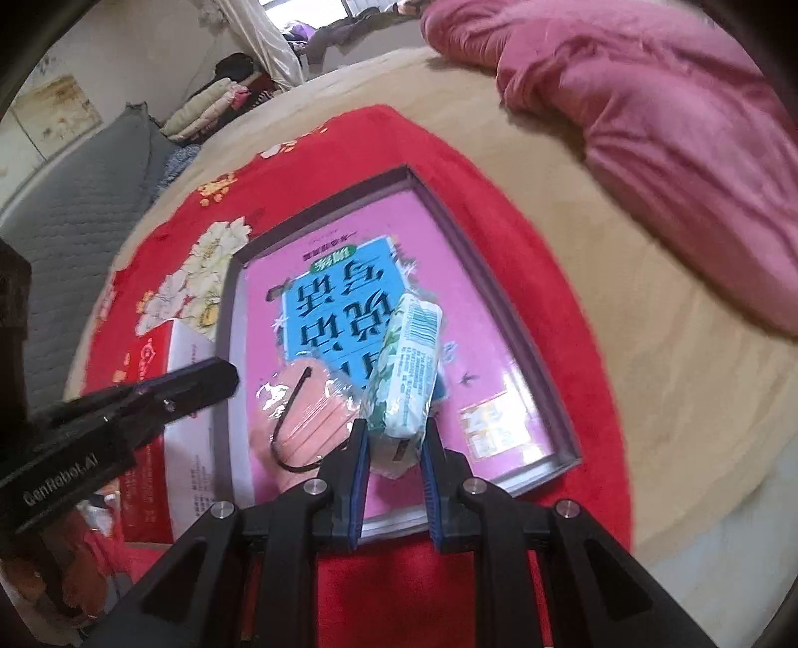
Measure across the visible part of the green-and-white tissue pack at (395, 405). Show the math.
Physical span ≈ 8.3 cm
Edge pixels: (380, 474), (420, 299)
Span in the image = √((420 − 380)² + (474 − 299)²) = 180 px
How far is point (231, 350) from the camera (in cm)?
25.7
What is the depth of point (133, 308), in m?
0.437
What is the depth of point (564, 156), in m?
0.273
